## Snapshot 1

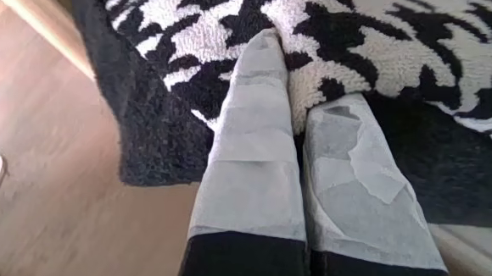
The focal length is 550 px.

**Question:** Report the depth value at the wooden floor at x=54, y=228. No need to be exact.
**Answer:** 1.5 m

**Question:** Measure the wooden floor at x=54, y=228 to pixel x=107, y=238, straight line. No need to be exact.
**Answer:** 0.2 m

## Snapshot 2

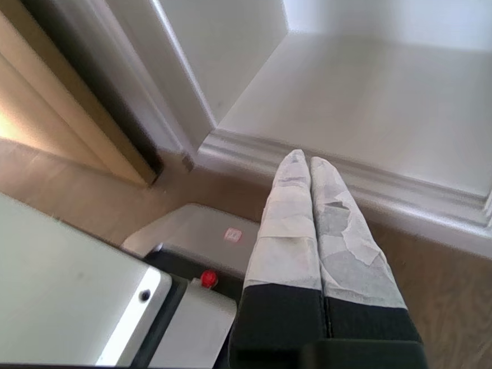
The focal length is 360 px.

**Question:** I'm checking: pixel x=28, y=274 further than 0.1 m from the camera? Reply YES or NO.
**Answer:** YES

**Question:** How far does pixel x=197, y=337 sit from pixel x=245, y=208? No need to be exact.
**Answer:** 0.7 m

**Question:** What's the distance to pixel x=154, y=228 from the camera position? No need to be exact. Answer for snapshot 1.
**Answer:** 1.3 m

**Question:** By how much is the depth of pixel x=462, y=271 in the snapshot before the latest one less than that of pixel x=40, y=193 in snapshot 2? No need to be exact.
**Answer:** 0.3 m

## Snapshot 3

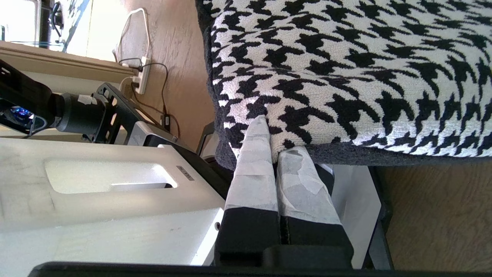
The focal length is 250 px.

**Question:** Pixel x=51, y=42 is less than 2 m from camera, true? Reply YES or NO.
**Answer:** NO

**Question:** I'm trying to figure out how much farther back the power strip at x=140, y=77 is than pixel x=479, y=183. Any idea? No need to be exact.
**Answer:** 0.9 m

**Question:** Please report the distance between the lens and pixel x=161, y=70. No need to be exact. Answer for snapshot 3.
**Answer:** 1.4 m

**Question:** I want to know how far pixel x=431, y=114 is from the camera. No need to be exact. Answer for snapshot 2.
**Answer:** 0.9 m

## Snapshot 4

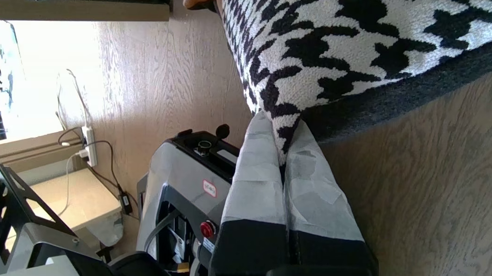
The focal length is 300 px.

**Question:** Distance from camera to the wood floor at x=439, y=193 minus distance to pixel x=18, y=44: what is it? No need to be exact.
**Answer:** -1.5 m

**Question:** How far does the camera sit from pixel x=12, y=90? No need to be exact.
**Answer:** 2.4 m

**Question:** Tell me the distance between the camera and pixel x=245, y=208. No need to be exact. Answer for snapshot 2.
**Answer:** 1.0 m

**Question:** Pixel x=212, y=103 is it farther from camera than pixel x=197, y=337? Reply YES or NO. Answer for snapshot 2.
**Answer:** YES

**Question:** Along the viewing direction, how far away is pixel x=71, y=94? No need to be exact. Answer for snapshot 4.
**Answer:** 1.5 m

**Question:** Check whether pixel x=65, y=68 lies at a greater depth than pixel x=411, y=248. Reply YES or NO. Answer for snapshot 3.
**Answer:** YES

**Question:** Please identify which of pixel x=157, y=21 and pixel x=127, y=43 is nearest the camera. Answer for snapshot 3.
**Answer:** pixel x=157, y=21

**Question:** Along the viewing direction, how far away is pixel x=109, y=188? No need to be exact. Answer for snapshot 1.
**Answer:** 1.5 m

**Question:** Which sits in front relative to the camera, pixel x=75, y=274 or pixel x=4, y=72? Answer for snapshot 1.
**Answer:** pixel x=75, y=274

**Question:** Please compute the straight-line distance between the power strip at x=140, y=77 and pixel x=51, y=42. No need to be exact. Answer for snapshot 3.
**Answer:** 2.1 m

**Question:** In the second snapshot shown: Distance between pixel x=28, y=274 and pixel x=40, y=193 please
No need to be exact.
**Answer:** 1.1 m

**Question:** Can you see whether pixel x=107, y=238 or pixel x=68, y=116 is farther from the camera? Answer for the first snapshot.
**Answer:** pixel x=68, y=116

